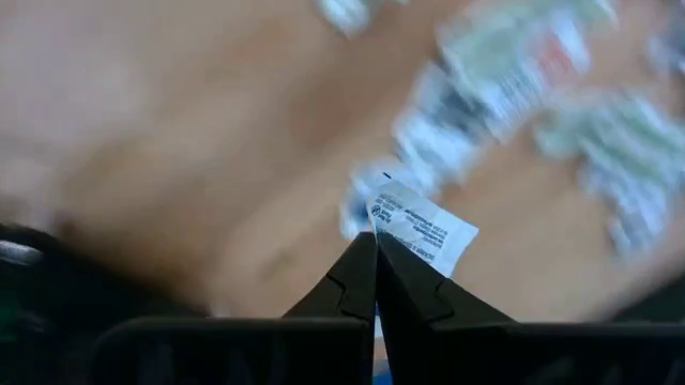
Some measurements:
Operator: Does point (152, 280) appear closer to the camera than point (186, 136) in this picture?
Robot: no
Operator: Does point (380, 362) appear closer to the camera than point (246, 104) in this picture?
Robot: no
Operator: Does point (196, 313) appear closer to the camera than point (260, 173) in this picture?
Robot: no
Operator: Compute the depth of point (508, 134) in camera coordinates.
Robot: It's 8.1 inches away.
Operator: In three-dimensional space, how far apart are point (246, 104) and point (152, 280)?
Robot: About 4.5 inches apart.
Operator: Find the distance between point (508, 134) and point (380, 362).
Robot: Approximately 8.5 inches.
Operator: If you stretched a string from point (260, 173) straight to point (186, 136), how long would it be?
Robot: roughly 1.5 inches
